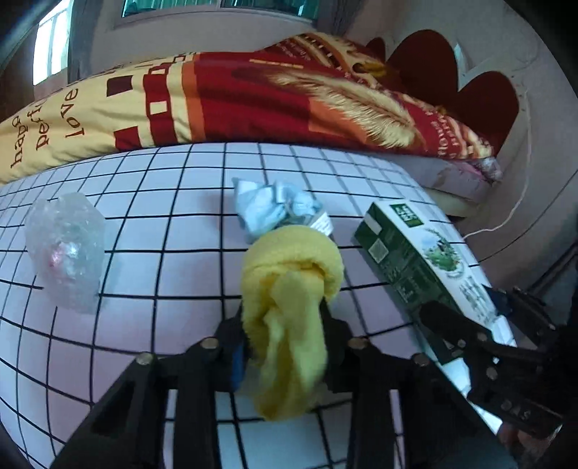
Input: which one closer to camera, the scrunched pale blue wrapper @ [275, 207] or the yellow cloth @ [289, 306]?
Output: yellow cloth
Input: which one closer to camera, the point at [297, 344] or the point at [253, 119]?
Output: point at [297, 344]
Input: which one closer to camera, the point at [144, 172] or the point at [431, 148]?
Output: point at [144, 172]
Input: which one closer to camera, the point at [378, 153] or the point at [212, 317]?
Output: point at [212, 317]
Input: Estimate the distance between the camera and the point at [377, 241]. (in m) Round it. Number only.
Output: 0.16
